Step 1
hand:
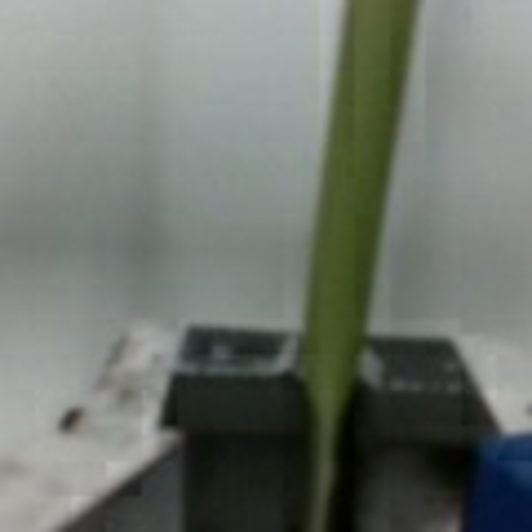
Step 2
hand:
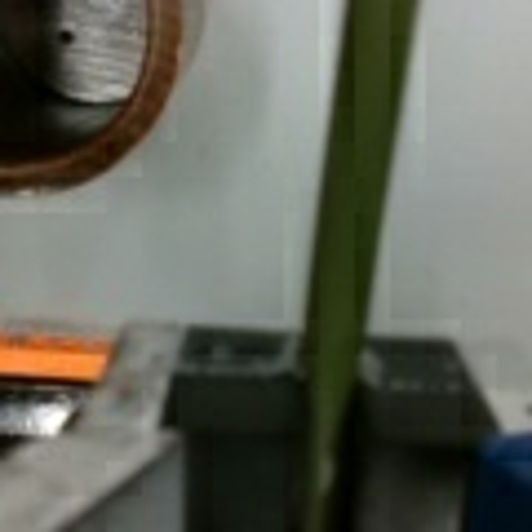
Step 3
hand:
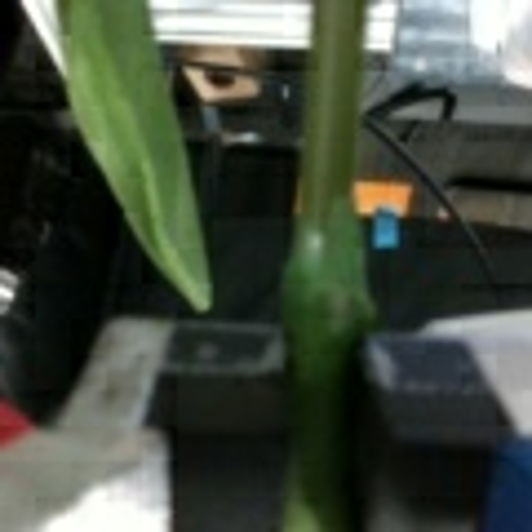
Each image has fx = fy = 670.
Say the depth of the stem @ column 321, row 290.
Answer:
6.9 centimeters.
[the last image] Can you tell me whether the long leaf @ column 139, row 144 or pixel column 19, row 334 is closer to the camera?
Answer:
The long leaf @ column 139, row 144.
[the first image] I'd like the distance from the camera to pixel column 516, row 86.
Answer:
12.7 centimeters.
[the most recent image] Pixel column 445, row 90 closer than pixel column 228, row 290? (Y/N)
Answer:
N.
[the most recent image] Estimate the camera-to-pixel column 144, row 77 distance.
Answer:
7.6 centimeters.
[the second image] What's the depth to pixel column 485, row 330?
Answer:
36.5 centimeters.
